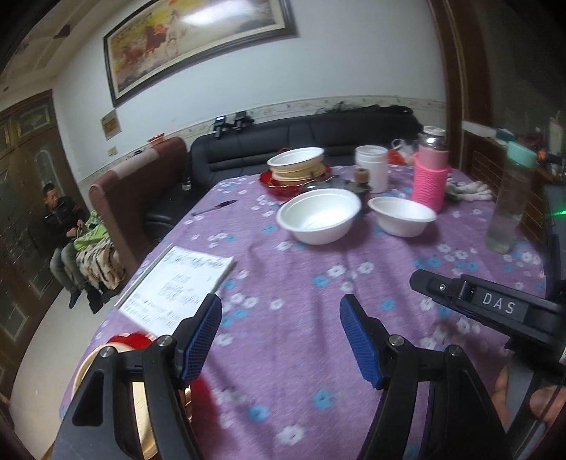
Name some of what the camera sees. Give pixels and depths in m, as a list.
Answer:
- stacked plates (134,339): 0.220 m

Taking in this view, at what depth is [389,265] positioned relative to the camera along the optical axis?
31.0 cm

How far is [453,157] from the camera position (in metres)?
1.180

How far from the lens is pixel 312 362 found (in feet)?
0.720

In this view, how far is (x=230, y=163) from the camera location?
1493mm

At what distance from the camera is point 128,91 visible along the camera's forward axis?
138.0cm

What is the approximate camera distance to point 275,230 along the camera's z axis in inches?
17.81

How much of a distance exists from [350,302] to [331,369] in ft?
0.503

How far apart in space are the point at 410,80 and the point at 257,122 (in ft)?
4.319

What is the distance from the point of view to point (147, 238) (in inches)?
51.56

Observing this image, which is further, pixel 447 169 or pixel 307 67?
pixel 307 67

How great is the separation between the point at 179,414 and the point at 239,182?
2.410 feet

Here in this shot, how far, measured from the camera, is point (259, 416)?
0.568 feet

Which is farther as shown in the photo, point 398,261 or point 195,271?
point 195,271

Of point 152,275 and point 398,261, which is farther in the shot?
point 152,275

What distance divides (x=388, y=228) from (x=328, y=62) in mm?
1567

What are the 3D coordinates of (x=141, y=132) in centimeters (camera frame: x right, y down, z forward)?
(-138.9, -107.0, 166.1)

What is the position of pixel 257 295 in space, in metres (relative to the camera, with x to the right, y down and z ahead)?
(-0.035, 0.084, 0.317)
